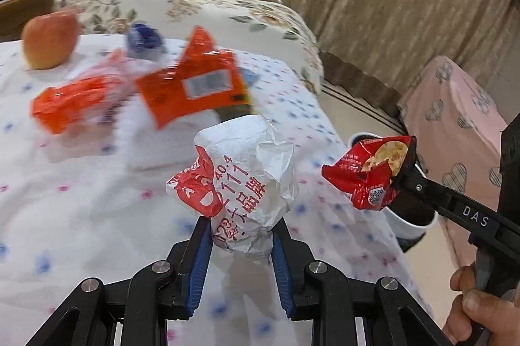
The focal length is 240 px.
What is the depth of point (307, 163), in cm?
24.3
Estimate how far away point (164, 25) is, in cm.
84.3
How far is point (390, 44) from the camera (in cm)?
156.5
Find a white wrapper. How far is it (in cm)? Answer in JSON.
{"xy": [236, 186], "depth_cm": 10.8}
